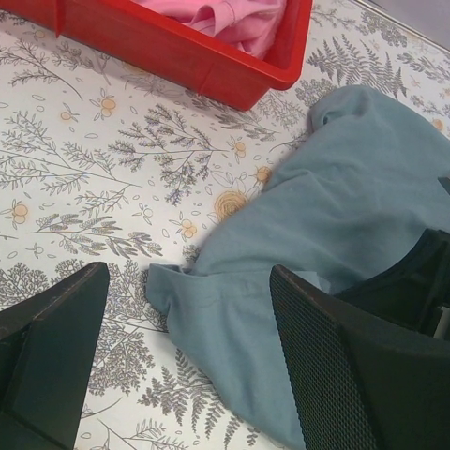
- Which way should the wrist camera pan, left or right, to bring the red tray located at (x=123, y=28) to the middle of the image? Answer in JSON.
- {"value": "left"}
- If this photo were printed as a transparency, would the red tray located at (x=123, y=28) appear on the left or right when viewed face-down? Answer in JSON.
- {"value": "right"}
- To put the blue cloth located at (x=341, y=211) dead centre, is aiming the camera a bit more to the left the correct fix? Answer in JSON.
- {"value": "no"}
